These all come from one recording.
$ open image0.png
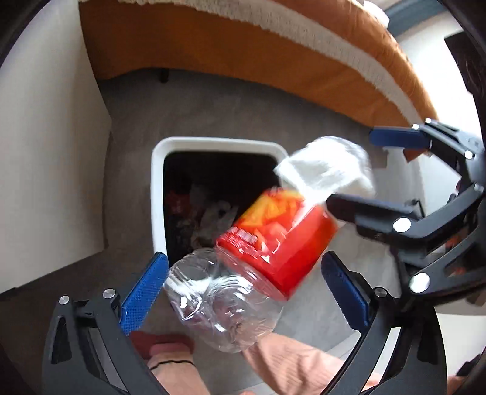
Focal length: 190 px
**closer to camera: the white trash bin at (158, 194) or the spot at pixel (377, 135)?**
The spot at pixel (377, 135), I think.

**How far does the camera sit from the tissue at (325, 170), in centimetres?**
Maybe 13.1 cm.

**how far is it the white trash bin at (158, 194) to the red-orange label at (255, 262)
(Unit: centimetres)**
Somewhere around 17.1 cm.

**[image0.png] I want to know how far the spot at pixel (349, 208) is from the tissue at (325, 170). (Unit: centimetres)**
Approximately 5.0 cm.

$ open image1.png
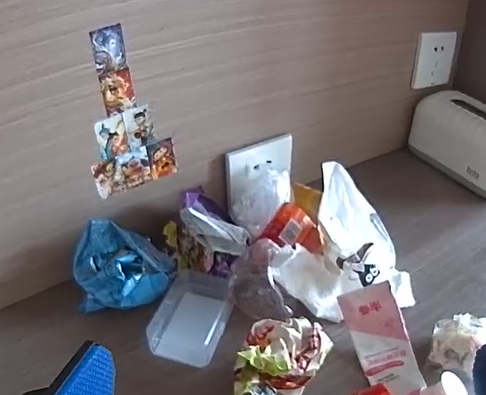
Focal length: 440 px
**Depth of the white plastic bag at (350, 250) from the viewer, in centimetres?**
That's 36.8 cm.

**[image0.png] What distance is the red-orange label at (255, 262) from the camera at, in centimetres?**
The depth is 8.9 cm.

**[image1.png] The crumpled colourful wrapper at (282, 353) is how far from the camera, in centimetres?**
Estimated at 29.1 cm.

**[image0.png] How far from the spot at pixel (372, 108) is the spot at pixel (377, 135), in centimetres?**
It comes to 67.6 cm.

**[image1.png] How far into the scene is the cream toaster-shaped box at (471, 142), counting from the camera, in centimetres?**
Roughly 52.2 cm from the viewpoint.

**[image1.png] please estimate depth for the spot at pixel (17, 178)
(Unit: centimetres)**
35.5 cm, roughly.

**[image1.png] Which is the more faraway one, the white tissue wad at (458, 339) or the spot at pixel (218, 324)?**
The spot at pixel (218, 324) is the farther one.

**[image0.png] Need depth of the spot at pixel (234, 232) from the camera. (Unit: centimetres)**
Close to 10.6 cm.

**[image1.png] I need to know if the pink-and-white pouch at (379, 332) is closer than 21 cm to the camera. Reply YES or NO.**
NO

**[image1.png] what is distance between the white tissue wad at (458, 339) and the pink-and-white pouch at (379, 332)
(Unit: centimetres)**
Straight line: 7.0 cm.

